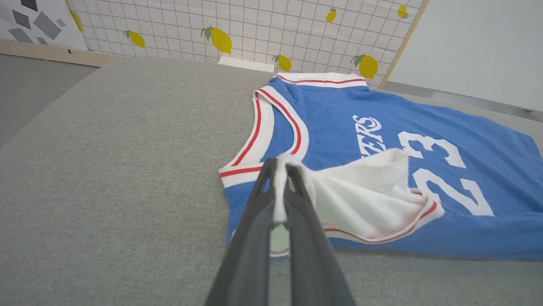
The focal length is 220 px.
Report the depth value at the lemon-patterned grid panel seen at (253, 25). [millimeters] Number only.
799
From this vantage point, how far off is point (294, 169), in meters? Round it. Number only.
0.09
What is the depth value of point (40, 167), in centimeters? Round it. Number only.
21
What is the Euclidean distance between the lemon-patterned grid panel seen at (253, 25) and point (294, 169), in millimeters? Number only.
862
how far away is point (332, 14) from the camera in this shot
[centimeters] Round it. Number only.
76
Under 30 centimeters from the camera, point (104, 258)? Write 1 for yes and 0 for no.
1
